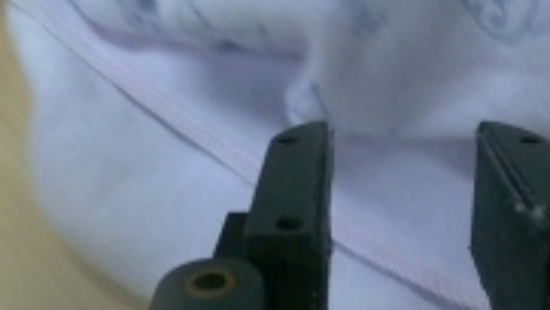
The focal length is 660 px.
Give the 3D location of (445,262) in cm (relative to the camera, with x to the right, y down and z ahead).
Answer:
(3.8, 2.4, 14.5)

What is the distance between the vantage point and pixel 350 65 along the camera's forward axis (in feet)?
0.49

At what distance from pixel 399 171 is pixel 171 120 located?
74 mm

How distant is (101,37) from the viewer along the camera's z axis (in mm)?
231

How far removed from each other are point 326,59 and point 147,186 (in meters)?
0.07

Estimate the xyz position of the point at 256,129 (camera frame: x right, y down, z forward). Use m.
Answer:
(-0.004, -0.007, 0.184)

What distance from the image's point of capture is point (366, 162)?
0.17 m

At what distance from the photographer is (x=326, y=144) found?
0.318 feet

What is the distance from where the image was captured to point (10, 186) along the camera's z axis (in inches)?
9.88

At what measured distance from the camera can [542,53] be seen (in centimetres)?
12.1

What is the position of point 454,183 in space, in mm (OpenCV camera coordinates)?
(44, 7, 159)

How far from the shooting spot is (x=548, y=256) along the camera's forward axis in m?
0.07

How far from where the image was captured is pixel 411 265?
5.75 inches

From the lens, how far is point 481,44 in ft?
0.46
